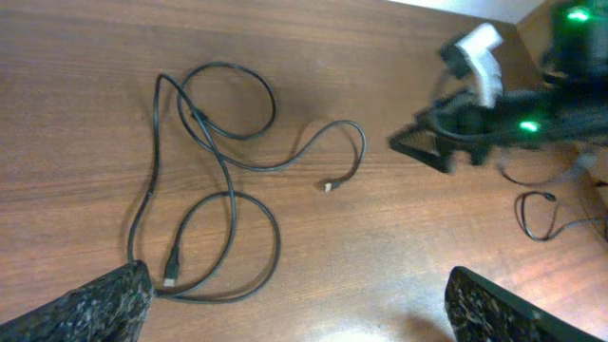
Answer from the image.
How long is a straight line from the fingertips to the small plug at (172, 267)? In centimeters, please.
Close to 32.9 centimeters.
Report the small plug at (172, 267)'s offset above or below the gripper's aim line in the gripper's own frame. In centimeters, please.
The gripper should go 19.5 centimeters down.
